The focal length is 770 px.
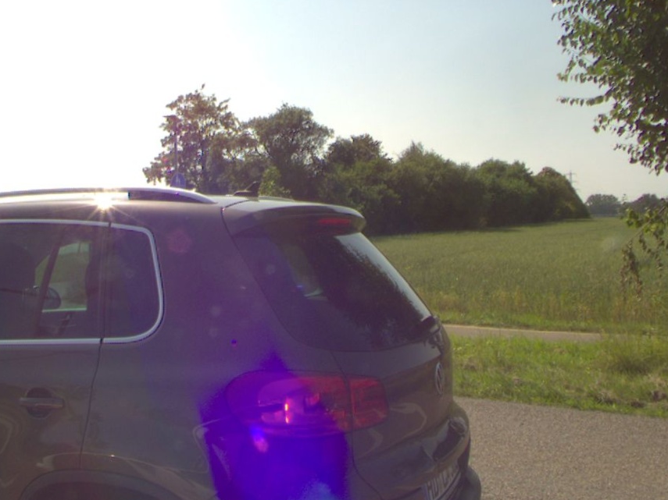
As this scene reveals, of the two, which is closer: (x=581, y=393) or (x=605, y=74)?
(x=581, y=393)

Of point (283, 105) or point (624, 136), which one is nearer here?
point (624, 136)

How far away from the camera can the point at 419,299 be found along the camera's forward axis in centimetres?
303

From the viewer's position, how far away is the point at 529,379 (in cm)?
850

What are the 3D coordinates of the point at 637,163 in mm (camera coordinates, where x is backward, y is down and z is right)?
(-10021, -1000, 3540)

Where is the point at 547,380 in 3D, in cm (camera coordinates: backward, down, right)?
(-850, 130, 213)

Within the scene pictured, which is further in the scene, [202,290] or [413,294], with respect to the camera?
[413,294]

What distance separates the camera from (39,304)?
2.51m

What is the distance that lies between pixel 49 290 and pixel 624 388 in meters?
6.87

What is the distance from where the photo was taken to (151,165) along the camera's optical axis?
68253 mm

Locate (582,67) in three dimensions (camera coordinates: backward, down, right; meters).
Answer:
(-10.38, -2.22, 3.04)

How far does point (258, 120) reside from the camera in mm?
48971

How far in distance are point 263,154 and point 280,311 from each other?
47.7 metres

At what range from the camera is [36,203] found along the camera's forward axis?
278 cm

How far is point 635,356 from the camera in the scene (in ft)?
30.0

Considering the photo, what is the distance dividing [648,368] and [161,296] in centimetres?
782

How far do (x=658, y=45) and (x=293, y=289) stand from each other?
24.1ft

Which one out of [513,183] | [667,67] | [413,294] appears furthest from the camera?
[513,183]

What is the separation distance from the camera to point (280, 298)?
2259mm

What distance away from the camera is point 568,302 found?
51.2 ft

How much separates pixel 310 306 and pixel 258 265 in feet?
0.67

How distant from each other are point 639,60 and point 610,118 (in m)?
0.81

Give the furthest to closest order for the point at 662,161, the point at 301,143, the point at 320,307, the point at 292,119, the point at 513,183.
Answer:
the point at 513,183 > the point at 301,143 > the point at 292,119 > the point at 662,161 > the point at 320,307
